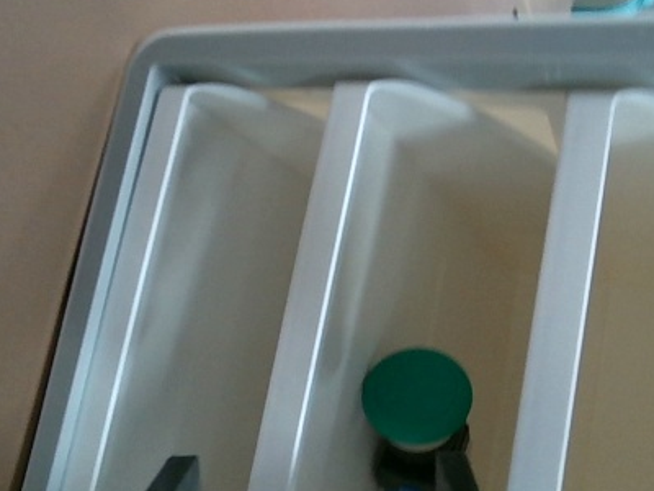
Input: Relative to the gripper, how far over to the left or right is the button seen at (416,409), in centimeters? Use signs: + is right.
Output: +2.9
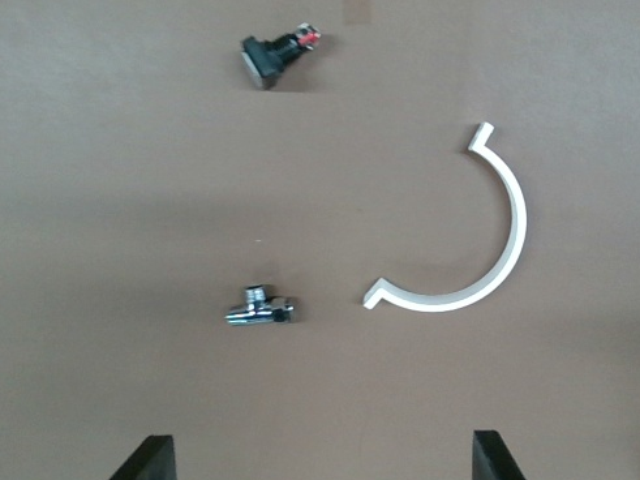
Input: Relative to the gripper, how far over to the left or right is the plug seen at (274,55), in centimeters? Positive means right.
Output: -5.8
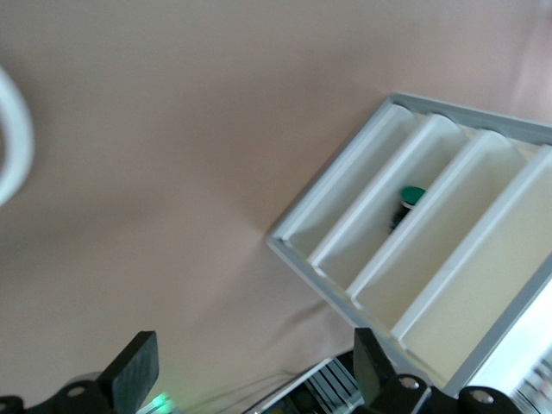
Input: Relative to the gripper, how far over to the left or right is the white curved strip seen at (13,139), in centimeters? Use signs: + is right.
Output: -20.1
